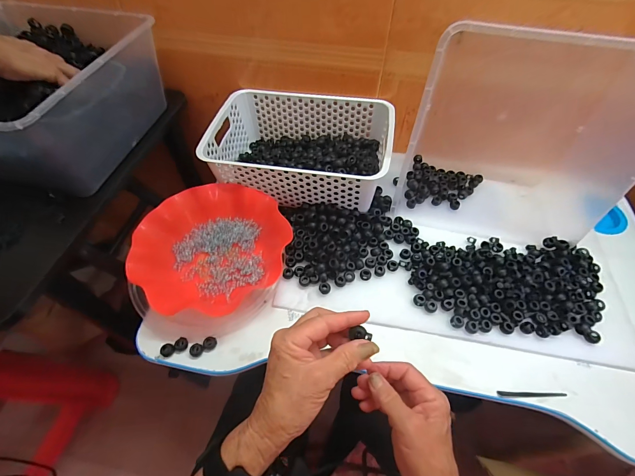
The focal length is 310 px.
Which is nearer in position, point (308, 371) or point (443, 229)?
point (308, 371)

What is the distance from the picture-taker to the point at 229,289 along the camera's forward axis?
1.558 feet

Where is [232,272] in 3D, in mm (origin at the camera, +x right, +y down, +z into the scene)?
(-135, 55, 491)

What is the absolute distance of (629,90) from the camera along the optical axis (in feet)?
1.501

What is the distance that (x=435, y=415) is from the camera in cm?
30.5

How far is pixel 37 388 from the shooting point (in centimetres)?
86.2

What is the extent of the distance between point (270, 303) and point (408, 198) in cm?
30.8

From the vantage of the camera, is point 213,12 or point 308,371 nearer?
point 308,371

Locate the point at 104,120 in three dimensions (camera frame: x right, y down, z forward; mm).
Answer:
(-315, -174, 459)

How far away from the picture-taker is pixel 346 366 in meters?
0.280

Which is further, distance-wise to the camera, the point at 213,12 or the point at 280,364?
the point at 213,12

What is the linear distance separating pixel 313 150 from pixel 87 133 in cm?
34.7

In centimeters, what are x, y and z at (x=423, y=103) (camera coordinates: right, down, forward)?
(13.8, -17.5, 40.4)

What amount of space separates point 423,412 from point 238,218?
0.392 meters

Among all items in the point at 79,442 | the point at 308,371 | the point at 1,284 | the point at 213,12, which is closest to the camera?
the point at 308,371

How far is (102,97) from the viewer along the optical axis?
445 millimetres

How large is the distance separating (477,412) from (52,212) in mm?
1208

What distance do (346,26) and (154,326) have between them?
541 mm

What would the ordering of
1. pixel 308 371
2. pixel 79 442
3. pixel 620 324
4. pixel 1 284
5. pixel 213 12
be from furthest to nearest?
1. pixel 79 442
2. pixel 213 12
3. pixel 620 324
4. pixel 1 284
5. pixel 308 371

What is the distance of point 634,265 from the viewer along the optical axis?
1.735 feet

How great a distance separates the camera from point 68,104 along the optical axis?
0.390m

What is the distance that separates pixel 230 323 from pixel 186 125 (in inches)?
17.36

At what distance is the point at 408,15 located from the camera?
462 mm
